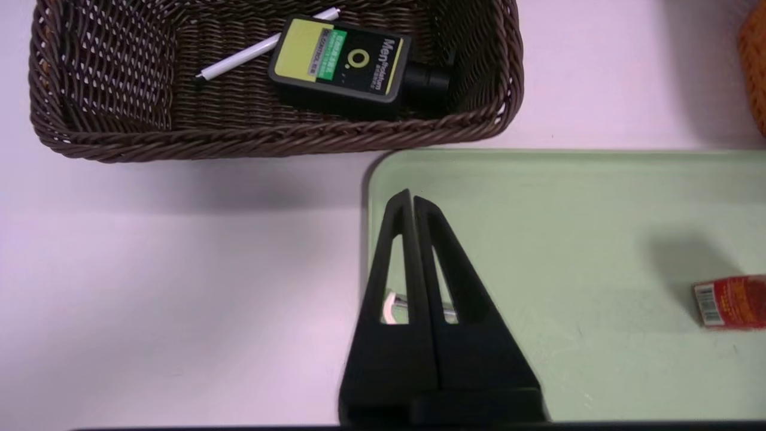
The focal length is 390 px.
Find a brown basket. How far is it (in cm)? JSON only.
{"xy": [269, 135], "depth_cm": 21.9}
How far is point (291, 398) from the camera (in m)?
0.281
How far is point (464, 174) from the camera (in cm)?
31.7
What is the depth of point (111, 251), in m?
0.313
